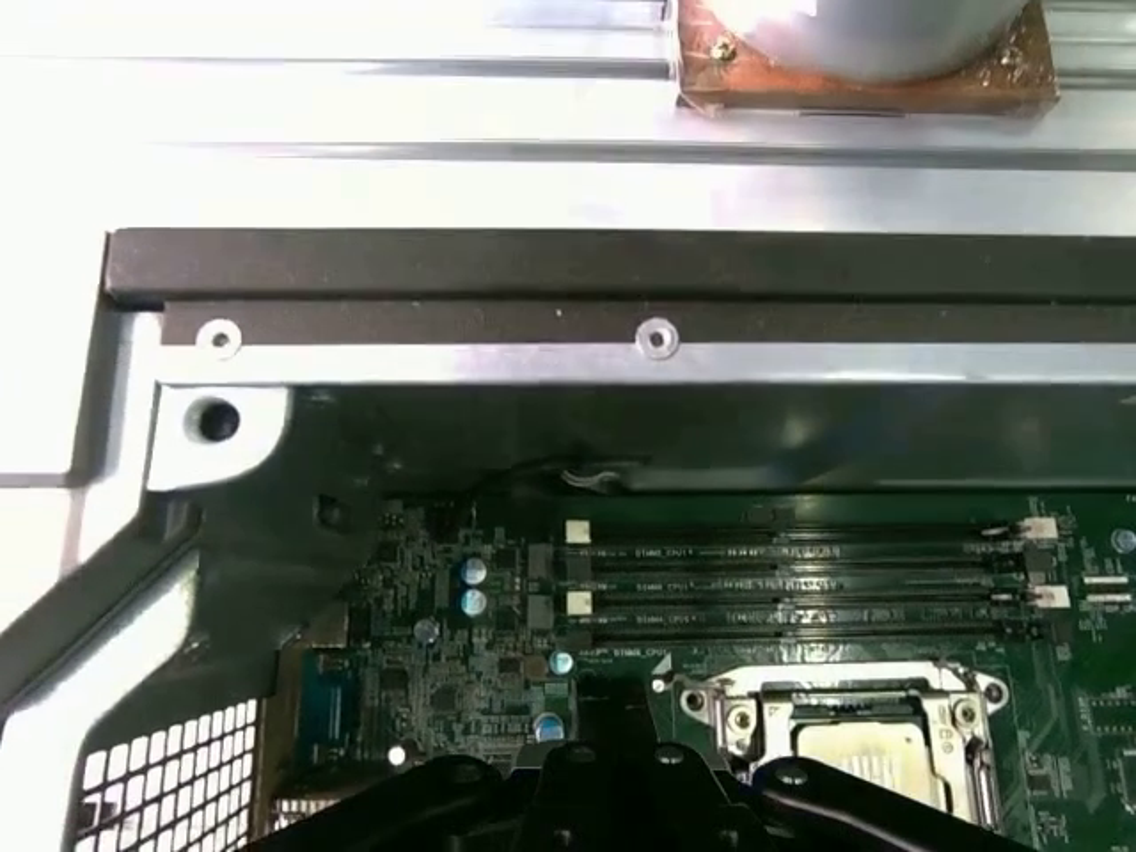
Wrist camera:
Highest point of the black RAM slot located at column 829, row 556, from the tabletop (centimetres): 2.6
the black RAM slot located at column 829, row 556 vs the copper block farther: copper block
